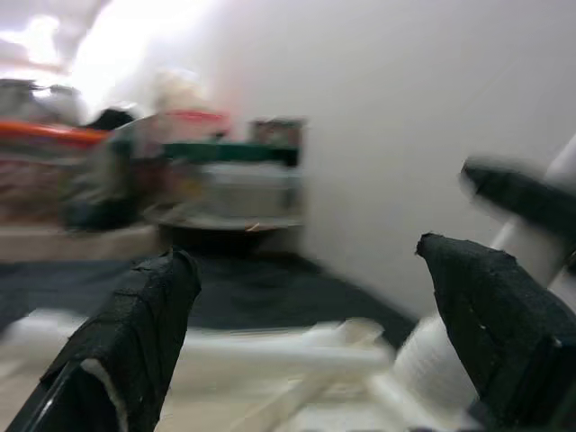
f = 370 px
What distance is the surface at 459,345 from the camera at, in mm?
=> 85 millimeters from the camera.
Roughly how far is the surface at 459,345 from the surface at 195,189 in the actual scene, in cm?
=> Approximately 90 centimeters.
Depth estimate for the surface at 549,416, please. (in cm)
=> It's roughly 6 centimeters from the lens.
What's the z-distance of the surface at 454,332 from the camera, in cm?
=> Roughly 9 centimeters.
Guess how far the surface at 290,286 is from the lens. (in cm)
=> 79 centimeters or so.
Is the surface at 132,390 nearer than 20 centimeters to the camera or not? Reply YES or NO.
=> YES.
